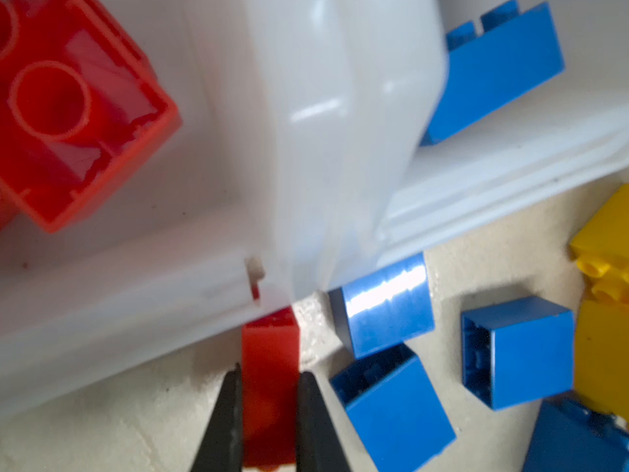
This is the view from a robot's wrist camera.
Find a red brick. Give the pixel, then the depth in millimetres. Write 'none' for anything that's not in the picture.
(268, 353), 92 mm
From the camera, how far is the spot at (356, 396)? I need it in millimetres. Leave out the unit.
125
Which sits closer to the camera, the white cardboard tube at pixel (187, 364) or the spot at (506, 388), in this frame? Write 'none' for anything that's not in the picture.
none
Which sits further from the lens, the spot at (293, 268) or the spot at (476, 428)?
spot at (476, 428)
